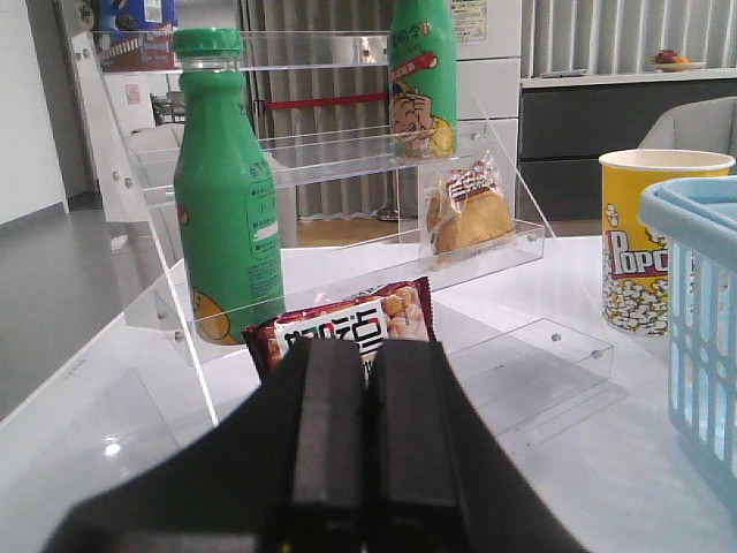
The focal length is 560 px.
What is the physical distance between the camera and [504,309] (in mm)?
665

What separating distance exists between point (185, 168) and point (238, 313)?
9.9 centimetres

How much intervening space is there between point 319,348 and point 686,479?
1.235 ft

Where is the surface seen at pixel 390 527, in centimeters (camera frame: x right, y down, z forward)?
(0.3, 3.4, 6.9)

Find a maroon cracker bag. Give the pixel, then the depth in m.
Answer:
(347,327), 0.373 m

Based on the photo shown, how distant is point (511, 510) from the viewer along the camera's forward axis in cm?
7.0

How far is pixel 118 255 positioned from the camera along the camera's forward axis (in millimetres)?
556

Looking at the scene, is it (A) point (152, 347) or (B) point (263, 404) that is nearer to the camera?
(B) point (263, 404)

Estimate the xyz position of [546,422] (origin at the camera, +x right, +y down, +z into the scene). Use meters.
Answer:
(0.141, 0.136, 0.451)

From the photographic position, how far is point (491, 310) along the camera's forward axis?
0.664 m

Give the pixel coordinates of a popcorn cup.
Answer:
(645, 236)

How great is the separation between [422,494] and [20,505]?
1.402 feet

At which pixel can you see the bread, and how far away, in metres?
(471, 213), 0.495 metres

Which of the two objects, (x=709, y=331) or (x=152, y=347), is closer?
(x=709, y=331)

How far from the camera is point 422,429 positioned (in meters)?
0.084

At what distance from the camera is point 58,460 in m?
0.435

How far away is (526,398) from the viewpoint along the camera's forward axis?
1.586ft

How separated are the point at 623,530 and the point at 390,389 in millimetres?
325

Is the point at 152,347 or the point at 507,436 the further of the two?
the point at 152,347

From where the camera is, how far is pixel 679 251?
0.361 meters

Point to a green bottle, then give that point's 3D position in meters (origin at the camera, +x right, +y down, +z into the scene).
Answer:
(227, 196), at (-0.089, -0.034, 0.356)
